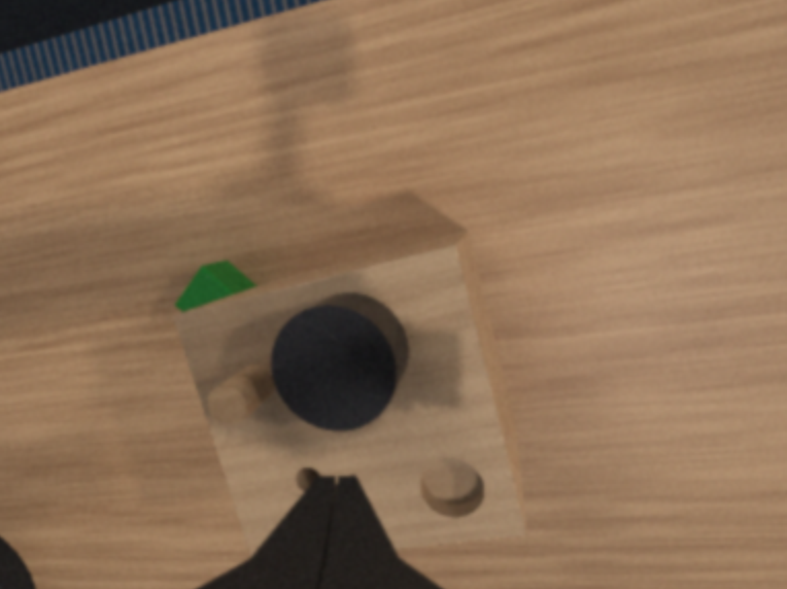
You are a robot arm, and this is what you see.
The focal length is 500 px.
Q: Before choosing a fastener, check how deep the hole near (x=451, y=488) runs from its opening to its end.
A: ~7 mm.
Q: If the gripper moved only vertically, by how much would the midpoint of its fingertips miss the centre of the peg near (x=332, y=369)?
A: ~19 mm.
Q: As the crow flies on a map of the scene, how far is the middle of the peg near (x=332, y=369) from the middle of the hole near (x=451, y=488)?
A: ~53 mm.
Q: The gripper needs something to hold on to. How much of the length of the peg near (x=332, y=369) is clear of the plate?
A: ~20 mm.
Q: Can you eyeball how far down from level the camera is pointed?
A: ~75 deg.
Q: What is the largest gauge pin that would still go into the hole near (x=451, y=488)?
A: ~20 mm.
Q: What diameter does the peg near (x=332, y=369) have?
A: ~36 mm.
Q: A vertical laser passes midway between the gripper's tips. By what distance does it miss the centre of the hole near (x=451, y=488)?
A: ~34 mm.
